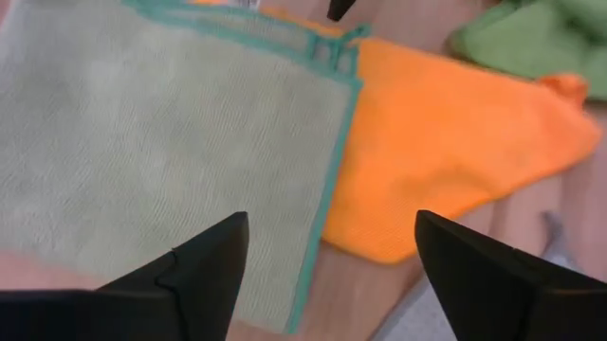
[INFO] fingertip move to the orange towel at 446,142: Right: 0.088 metres / up: 0.002 metres / forward: 0.113 metres
